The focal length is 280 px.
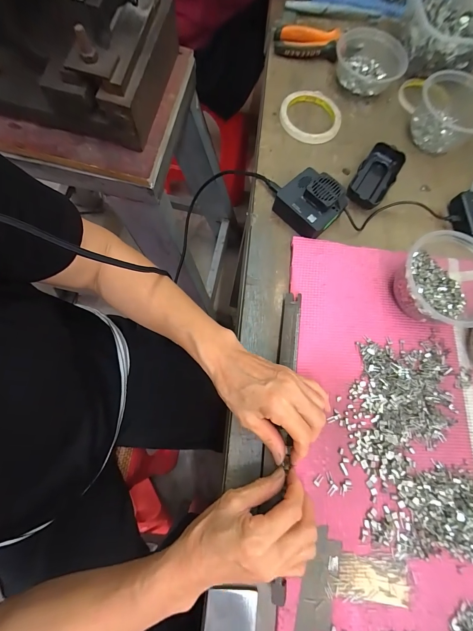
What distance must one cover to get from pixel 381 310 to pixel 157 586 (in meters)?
0.371

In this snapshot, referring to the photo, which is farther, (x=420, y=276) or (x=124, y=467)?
(x=124, y=467)

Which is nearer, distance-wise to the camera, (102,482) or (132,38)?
(132,38)

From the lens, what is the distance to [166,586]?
0.781ft

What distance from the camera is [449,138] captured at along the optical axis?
17.96 inches

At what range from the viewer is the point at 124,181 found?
455mm

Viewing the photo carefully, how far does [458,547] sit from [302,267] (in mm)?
349

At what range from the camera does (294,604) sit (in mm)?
275

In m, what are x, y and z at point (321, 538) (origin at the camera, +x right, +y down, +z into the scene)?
(0.089, 0.233, 0.294)

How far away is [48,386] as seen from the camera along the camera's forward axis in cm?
26.2

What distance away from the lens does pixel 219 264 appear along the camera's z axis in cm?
96.4

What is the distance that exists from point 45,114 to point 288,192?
38.4cm

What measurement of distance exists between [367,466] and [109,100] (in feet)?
1.841

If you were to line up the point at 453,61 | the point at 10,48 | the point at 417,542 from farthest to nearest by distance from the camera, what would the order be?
the point at 453,61, the point at 10,48, the point at 417,542

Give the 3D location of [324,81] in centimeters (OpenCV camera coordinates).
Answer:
(14.9, -39.3, 47.4)

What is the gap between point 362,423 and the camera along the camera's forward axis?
0.325 m

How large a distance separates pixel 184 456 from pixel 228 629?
0.703 m

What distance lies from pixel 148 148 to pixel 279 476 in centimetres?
50.0

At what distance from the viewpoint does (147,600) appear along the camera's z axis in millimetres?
236

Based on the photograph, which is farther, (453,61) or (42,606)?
(453,61)

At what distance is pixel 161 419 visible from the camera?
556 mm

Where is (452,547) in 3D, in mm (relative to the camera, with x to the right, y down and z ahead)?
(229, 245, 298)

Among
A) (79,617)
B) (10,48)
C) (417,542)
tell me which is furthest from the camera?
(10,48)
